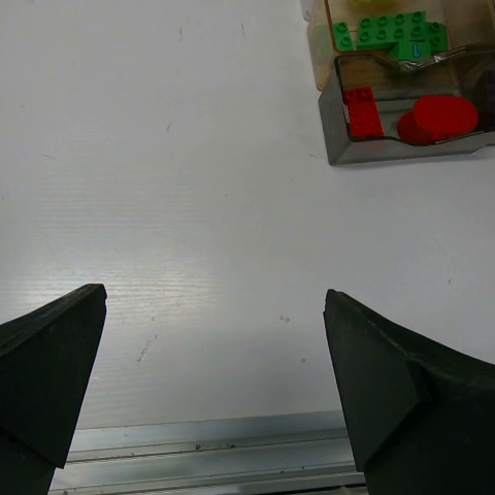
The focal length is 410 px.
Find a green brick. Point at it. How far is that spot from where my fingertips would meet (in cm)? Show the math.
Where the fingertips would meet: at (212, 296), depth ~ 14.9 cm
Green brick: at (406, 51), depth ~ 38.6 cm
Forward = object depth - fingertip depth = 38.6 - 14.9 = 23.7 cm
Right of the fingertips ~ 17.7 cm
Down from the fingertips ~ -20.9 cm
Distance = sqrt(forward**2 + right**2 + down**2) = sqrt(23.7**2 + 17.7**2 + (-20.9)**2) = 36.2 cm
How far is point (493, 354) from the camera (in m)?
0.38
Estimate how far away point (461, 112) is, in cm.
37.7
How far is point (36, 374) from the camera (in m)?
0.10
